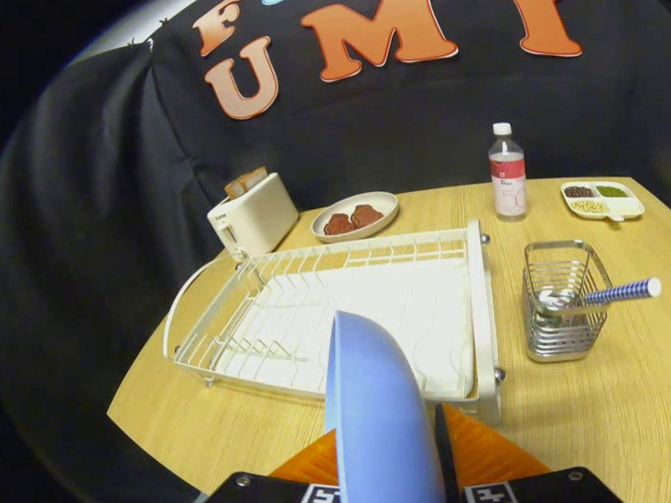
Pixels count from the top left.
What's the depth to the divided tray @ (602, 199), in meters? Roughly 0.370 meters from the viewpoint.
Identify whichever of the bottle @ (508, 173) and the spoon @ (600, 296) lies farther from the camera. Looks like the bottle.
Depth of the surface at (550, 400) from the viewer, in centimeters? Roughly 18.2 centimeters.
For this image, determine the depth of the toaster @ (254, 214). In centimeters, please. 63.3 centimeters or so.
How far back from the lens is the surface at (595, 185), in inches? About 16.7 inches from the camera.
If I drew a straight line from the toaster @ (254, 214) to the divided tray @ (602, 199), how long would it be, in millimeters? Estimated: 691 millimeters.
